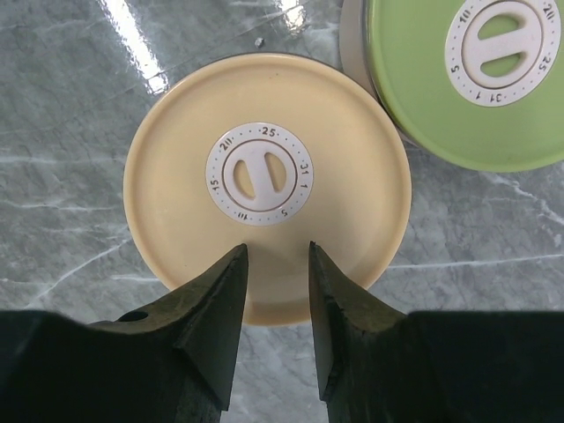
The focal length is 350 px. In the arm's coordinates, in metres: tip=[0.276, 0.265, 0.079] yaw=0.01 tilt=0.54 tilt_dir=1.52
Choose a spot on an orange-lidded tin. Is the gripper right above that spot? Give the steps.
Orange-lidded tin: at (265, 176)
Where the gripper would land: (276, 252)
Error right in the picture ≈ -0.004 m
Error up in the picture ≈ 0.034 m
Picture right, in the arm's axes = (cos(yaw), sin(yaw)) = (cos(0.01), sin(0.01)) = (1.000, 0.010)
Picture up, in the arm's axes = (-sin(yaw), cos(yaw)) = (-0.010, 1.000)
Move = error right * picture right + error up * picture up = -0.004 * (1.000, 0.010) + 0.034 * (-0.010, 1.000) = (-0.004, 0.034) m
Goal = tip + move = (0.276, 0.265) + (-0.004, 0.034) = (0.272, 0.299) m
Length of the move = sqrt((-0.004)^2 + 0.034^2) = 0.034 m
Lined up (within 0.02 m)? 0.034 >= 0.02, so no
